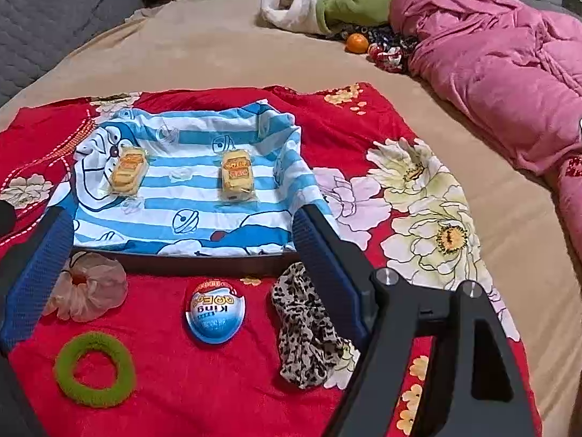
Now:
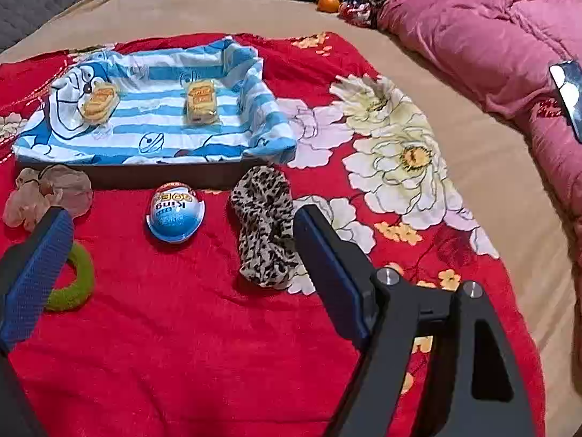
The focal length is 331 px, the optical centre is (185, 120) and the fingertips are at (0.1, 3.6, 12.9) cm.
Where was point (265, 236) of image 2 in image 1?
[307, 342]
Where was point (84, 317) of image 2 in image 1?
[126, 413]
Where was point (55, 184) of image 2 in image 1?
[88, 274]
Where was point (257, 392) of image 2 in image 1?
out of view
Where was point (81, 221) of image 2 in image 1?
[117, 311]
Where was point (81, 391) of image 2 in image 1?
out of view
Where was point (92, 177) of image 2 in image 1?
[127, 267]
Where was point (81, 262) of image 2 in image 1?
[121, 359]
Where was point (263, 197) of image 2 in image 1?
[304, 296]
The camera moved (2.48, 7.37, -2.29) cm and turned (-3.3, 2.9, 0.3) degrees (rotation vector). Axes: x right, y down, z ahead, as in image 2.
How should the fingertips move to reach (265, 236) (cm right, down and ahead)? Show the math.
In image 1: (307, 342)
Lens distortion: too large to triangulate
Depth ≈ 24.7 cm
Right of the camera ≈ 6.3 cm
Down from the camera ≈ 9.2 cm
From the fingertips = (right, down, depth) − fingertips = (6.3, 9.2, 24.7) − (0.1, 3.6, 12.9) = (6.2, 5.6, 11.8) cm
Would closing now pinch that exact spot? no
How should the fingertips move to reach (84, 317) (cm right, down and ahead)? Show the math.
In image 1: (126, 413)
Lens distortion: too large to triangulate
Depth ≈ 22.3 cm
Right of the camera ≈ -8.2 cm
Down from the camera ≈ 15.9 cm
From the fingertips = (right, down, depth) − fingertips = (-8.2, 15.9, 22.3) − (0.1, 3.6, 12.9) = (-8.3, 12.3, 9.4) cm
Would closing now pinch that exact spot? no
